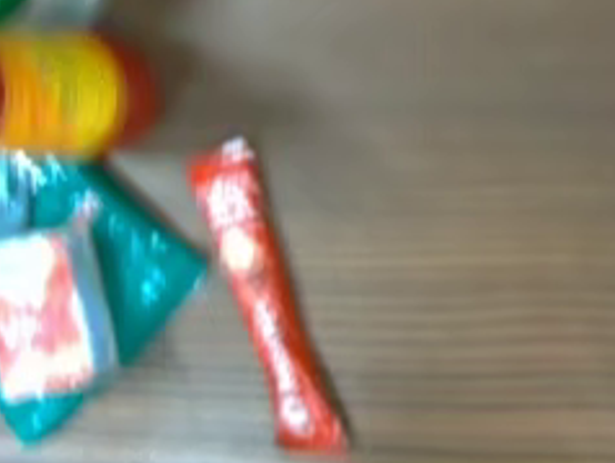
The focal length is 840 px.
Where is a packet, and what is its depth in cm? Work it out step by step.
Location: (311, 430)
Edge pixels: (216, 150), (318, 454)
Size in pixels = √((318 - 216)² + (454 - 150)²) = 321 px
Actual size ≈ 15.6 cm
Distance from the camera = focal length · actual size / size in pixels = 840 · 15.6 / 321 = 40.8 cm
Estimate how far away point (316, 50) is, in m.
0.405
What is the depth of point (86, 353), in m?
0.393
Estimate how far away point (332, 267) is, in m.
0.407
